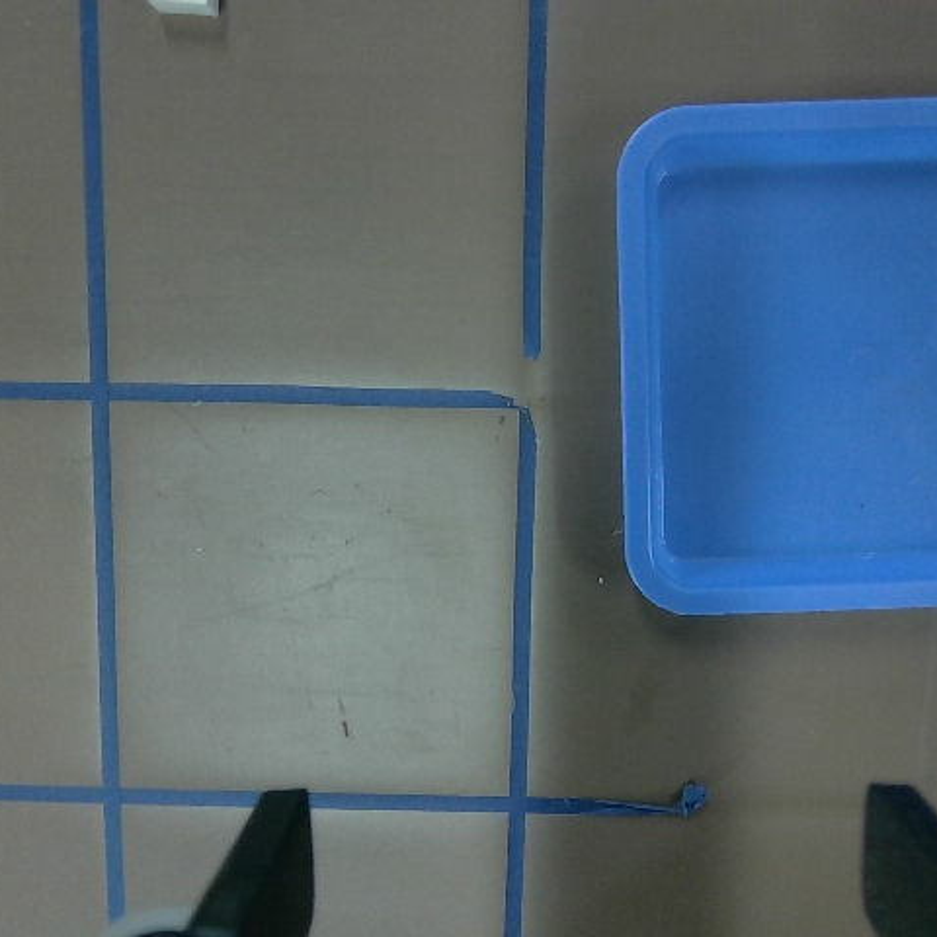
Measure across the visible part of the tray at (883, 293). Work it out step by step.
True size ≈ 26.4 cm
Edges: (877, 99), (890, 605)
Size in the image = √((890 − 877)² + (605 − 99)²) = 506 px
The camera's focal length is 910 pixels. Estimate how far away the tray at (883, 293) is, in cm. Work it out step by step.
Distance from the camera = focal length × true size / size in the image = 910 × 26.4 / 506 = 47.5 cm
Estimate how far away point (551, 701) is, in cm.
53.1
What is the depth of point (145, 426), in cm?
51.2
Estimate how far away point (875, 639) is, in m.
0.53
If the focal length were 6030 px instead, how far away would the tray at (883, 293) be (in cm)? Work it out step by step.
Distance from the camera = focal length × true size / size in the image = 6030 × 26.4 / 506 = 314.6 cm
